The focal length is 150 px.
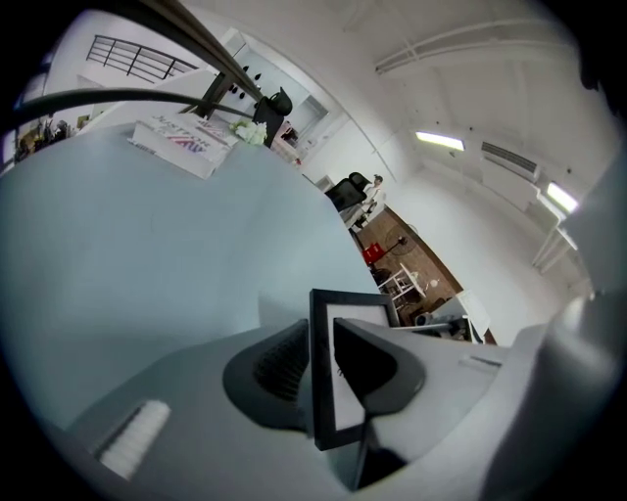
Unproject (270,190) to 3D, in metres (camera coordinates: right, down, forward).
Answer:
(-0.120, -0.156, 0.380)

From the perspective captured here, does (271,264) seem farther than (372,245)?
No

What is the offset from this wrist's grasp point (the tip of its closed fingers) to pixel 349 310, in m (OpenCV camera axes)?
(0.030, 0.017, 0.042)

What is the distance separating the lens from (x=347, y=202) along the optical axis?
1.620 metres

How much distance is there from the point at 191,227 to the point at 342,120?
4298 millimetres

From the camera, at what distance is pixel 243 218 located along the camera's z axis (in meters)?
0.224

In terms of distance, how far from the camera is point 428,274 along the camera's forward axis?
2.559m

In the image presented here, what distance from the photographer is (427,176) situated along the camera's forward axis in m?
3.296

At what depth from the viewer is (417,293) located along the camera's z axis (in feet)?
7.977

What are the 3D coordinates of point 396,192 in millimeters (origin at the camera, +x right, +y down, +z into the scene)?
(2472, -1673, 3994)

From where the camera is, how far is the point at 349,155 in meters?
3.336

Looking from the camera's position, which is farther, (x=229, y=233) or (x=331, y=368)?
(x=229, y=233)

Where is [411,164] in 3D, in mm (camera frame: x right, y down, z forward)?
(2826, -2405, 3504)

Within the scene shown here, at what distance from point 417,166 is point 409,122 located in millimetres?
1328

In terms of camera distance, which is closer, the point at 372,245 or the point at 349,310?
the point at 349,310

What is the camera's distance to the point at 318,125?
12.011 ft

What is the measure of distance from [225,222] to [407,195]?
4.654 metres

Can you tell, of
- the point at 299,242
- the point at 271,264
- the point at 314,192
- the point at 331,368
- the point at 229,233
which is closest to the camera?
the point at 331,368

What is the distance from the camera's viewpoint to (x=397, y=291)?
242.3cm

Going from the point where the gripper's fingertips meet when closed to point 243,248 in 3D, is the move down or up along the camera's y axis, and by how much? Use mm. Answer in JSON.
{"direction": "up", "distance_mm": 52}

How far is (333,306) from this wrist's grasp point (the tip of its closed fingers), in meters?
0.042

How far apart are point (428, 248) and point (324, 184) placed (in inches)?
116.14

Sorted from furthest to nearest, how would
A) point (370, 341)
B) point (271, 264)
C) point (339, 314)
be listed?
point (271, 264)
point (339, 314)
point (370, 341)

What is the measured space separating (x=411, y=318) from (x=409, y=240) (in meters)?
1.849

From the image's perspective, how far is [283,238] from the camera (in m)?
0.277

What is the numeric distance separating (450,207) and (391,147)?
212.1 cm

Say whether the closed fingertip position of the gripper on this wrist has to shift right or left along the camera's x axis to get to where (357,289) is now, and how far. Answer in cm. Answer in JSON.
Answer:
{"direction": "right", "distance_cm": 10.1}
